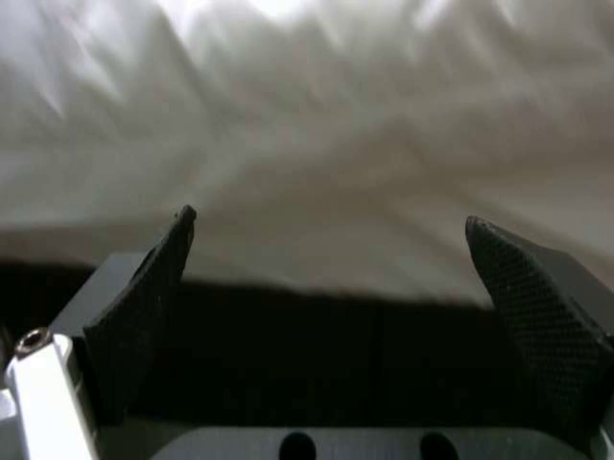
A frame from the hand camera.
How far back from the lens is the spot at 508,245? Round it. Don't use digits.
Ten centimetres

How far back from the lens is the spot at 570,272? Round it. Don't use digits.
Eight centimetres

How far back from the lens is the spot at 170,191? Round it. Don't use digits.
Fifteen centimetres

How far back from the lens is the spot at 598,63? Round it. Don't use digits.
Fourteen centimetres

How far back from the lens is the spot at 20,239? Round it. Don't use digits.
Sixteen centimetres

